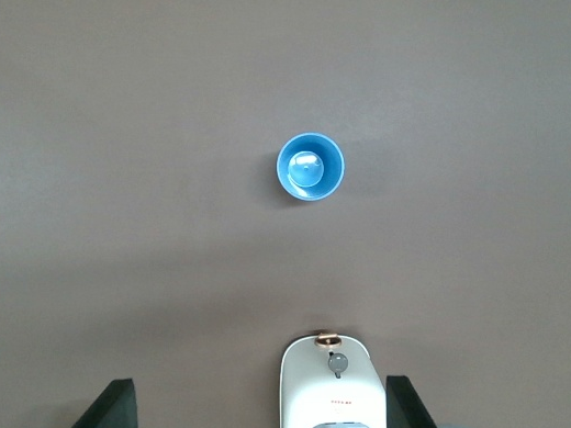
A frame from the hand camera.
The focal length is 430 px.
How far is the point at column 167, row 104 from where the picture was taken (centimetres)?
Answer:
Its depth is about 62 centimetres.
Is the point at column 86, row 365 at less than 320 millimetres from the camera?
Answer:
no
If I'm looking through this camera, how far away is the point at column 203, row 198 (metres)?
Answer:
0.63 metres.
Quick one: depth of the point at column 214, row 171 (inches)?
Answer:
The point at column 214, row 171 sits about 25 inches away.
